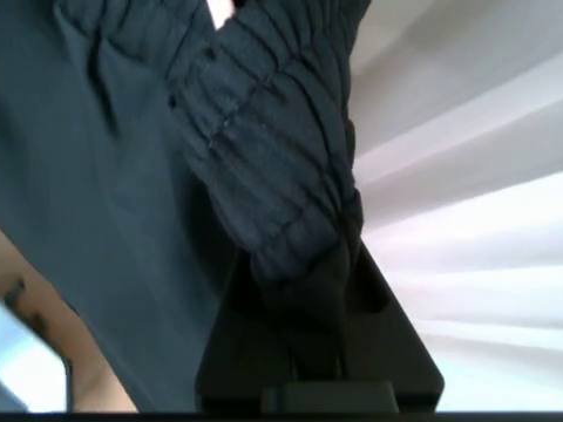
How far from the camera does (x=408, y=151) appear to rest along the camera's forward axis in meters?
0.740

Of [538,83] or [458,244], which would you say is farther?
[458,244]

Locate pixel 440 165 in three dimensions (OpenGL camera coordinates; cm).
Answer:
(29.3, 8.4, -71.5)

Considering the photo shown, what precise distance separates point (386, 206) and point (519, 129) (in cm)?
41.6

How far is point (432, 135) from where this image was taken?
2.196 feet

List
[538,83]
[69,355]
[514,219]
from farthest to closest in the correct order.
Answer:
[69,355], [514,219], [538,83]

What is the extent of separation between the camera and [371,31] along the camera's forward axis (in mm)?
606

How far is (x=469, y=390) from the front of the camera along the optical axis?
1.056m

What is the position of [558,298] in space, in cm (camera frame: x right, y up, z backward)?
(56.9, -18.0, -79.4)

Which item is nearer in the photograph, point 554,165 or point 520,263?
point 554,165

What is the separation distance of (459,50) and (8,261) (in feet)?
3.648

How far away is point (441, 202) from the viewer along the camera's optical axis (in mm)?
797

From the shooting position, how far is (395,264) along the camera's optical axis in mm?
1153

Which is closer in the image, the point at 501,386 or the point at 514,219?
the point at 514,219

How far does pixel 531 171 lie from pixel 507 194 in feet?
0.236

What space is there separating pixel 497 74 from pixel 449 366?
0.898m

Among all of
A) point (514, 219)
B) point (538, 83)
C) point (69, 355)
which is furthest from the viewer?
point (69, 355)

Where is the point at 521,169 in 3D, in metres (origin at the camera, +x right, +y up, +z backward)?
(0.375, 0.066, -0.606)

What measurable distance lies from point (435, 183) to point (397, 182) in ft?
0.316

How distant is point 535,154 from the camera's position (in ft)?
1.875

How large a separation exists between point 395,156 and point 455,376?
729mm

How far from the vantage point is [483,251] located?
0.830 m

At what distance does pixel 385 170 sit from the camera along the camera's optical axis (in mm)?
836
